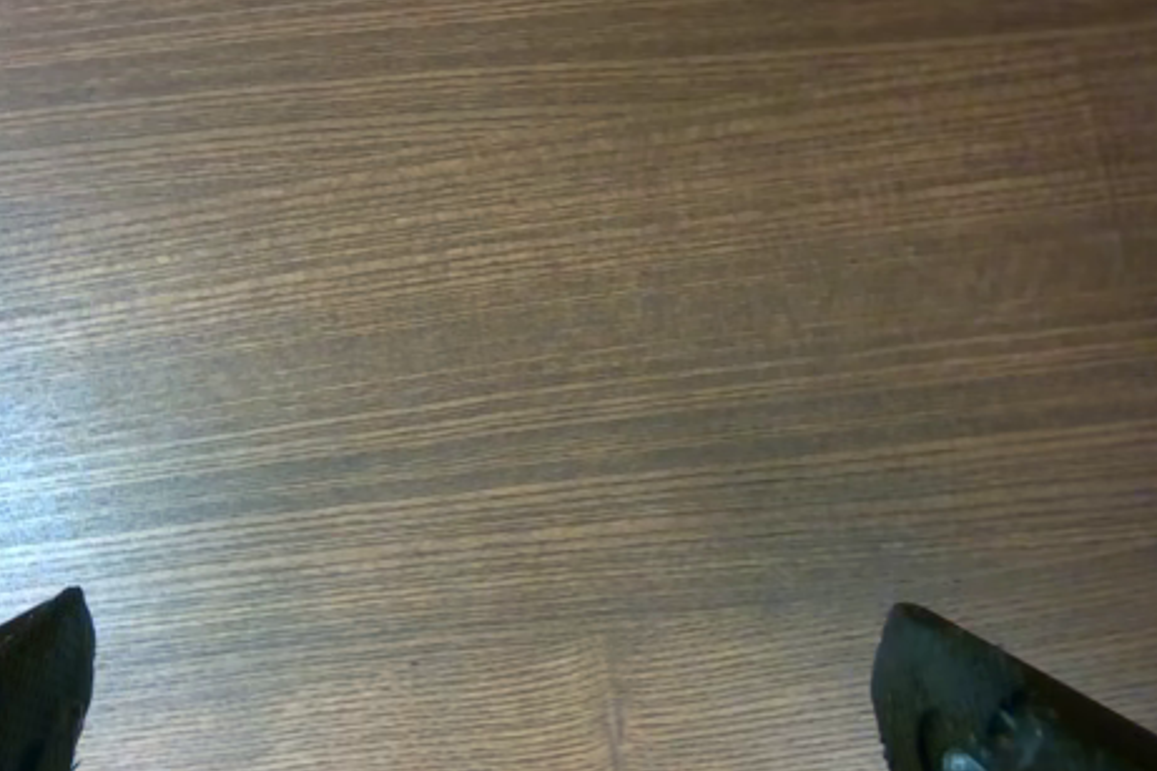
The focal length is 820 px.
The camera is 238 mm above the tabletop.
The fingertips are 140 mm off the tabletop.
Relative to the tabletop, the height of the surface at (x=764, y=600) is 0 mm.
